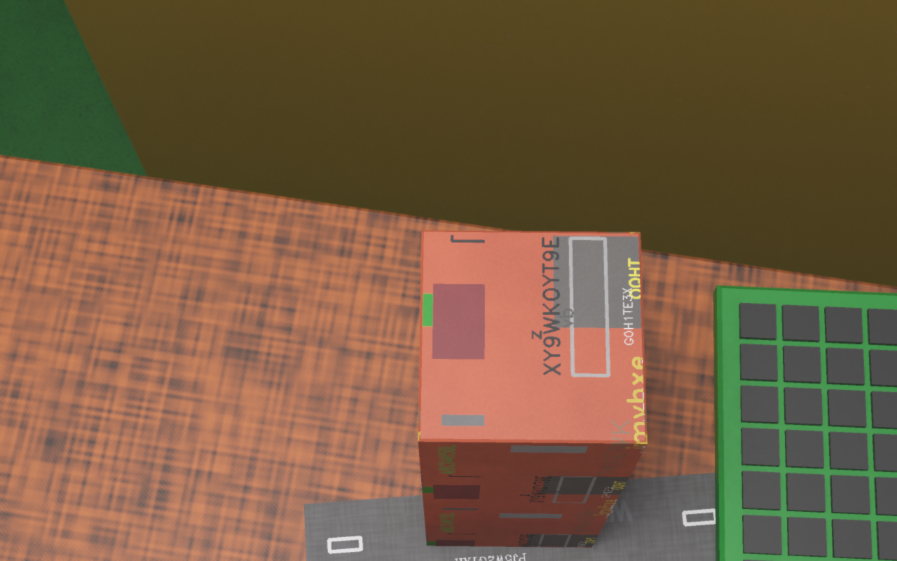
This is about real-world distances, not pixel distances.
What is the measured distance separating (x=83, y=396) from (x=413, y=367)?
0.148 m

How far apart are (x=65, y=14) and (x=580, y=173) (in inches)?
22.84

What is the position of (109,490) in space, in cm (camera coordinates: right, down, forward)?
(-14.9, 9.2, 67.7)

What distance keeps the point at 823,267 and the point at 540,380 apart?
0.809m

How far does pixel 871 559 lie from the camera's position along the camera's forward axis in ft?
2.140

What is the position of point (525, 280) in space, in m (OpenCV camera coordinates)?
(0.025, 0.000, 0.497)

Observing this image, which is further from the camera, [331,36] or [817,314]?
[331,36]

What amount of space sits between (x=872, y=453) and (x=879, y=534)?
0.036 metres

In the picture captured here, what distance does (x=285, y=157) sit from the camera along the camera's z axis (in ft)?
3.956

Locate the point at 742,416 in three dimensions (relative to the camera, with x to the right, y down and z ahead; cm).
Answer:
(12.8, 5.9, 66.9)

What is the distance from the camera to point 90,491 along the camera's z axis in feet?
2.220

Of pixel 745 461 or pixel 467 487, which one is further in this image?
pixel 745 461

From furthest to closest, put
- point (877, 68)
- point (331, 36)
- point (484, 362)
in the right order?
point (331, 36) > point (877, 68) > point (484, 362)

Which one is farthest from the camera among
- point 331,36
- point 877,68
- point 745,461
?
point 331,36

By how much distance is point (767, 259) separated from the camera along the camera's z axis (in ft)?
4.093

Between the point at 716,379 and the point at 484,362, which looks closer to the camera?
the point at 484,362

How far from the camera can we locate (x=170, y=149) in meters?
1.228

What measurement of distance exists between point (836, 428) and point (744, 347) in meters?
0.053

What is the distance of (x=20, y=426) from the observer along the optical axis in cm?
68.6

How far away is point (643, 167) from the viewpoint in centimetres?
111.8

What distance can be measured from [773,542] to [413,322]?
0.186 meters

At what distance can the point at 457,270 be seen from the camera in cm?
49.8

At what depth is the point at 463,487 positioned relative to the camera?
0.547 meters
